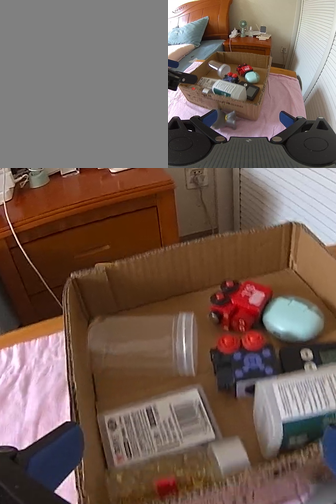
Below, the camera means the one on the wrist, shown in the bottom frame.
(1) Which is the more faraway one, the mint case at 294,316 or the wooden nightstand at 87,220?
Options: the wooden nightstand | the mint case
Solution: the wooden nightstand
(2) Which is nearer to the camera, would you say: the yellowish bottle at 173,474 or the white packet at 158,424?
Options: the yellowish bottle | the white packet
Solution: the yellowish bottle
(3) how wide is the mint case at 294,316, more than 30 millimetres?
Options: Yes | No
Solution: Yes
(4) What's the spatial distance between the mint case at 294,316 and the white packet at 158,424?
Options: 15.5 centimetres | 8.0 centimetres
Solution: 15.5 centimetres
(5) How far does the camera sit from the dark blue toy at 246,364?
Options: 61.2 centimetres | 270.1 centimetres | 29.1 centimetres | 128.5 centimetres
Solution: 29.1 centimetres
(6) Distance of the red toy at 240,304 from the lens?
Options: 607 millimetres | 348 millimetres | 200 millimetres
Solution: 348 millimetres
